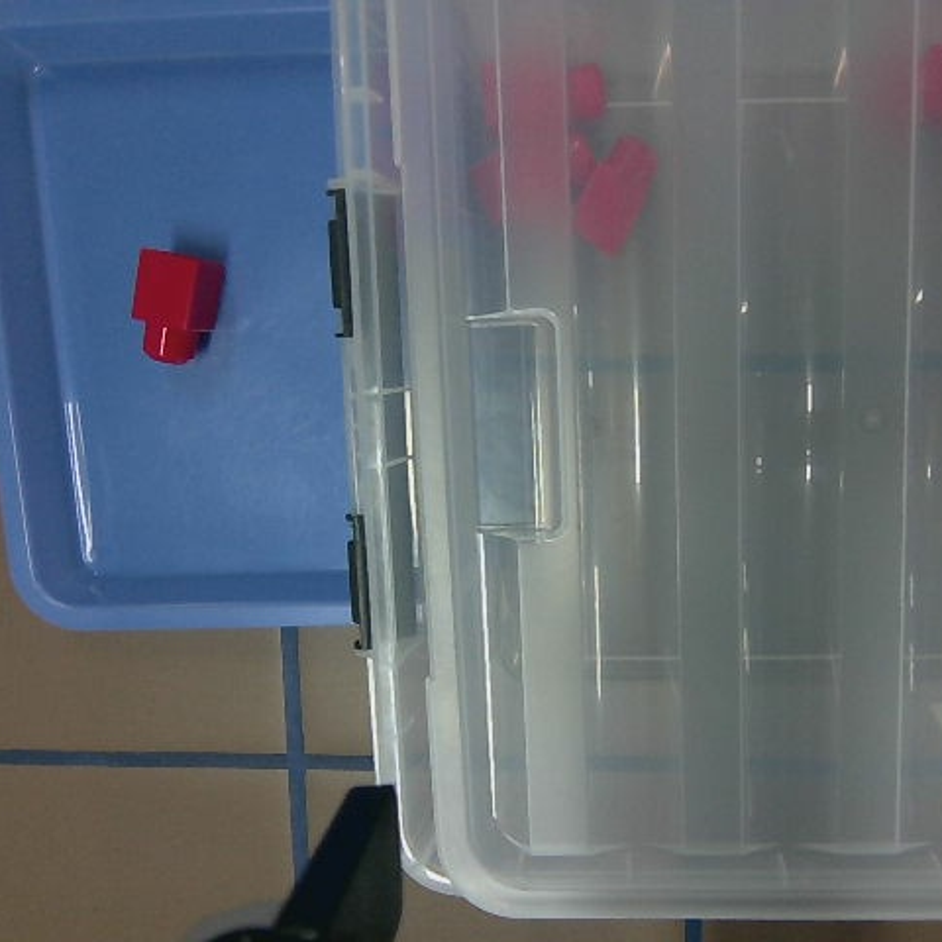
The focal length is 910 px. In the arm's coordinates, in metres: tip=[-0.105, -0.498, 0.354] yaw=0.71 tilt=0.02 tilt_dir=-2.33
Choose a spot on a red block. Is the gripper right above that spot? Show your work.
Red block: pixel (177, 285)
Where the gripper would land: (640, 504)
Gap right in the image ≈ -0.239 m
Gap up in the image ≈ 0.125 m
Image right, in the arm's axes = (cos(yaw), sin(yaw)) = (cos(0.71), sin(0.71)) = (0.758, 0.652)
Image up, in the arm's axes = (-sin(yaw), cos(yaw)) = (-0.652, 0.758)
Move = gap right × image right + gap up × image up = -0.239 × (0.758, 0.652) + 0.125 × (-0.652, 0.758) = (-0.263, -0.061) m
New position = tip + move = (-0.105, -0.498) + (-0.263, -0.061) = (-0.368, -0.559) m
Length of the move = √((-0.263)² + (-0.061)²) = 0.270 m
Lined up (within 0.02 m)? 0.270 ≥ 0.02, so no
